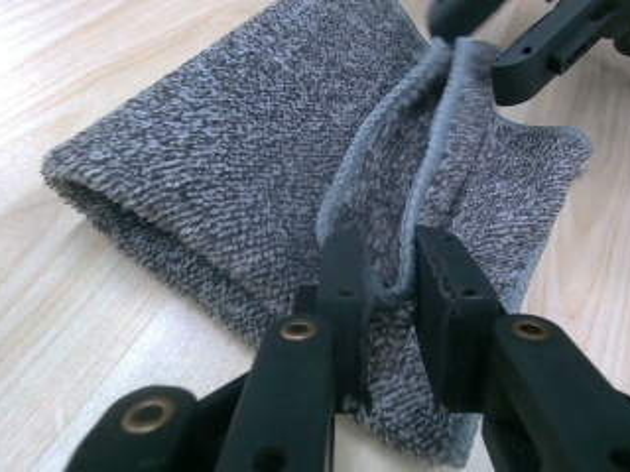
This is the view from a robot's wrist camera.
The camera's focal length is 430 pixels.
As the crow flies, the spot at pixel <30, 223> to the towel seen at <225, 148> is 7 cm.
Checking the towel seen at <225, 148> against the spot at pixel <188, 36>, the one with less depth is the towel seen at <225, 148>.
Of the spot at pixel <286, 101> and the spot at pixel <278, 297>, the one in front from the camera's view is the spot at pixel <278, 297>.
The distance between the camera and the spot at pixel <30, 223> comes out to 13 cm.
The photo places the spot at pixel <12, 124> at a depth of 15 cm.
The segment joining the spot at pixel <278, 297> and the spot at pixel <20, 242> has a length of 8 cm.
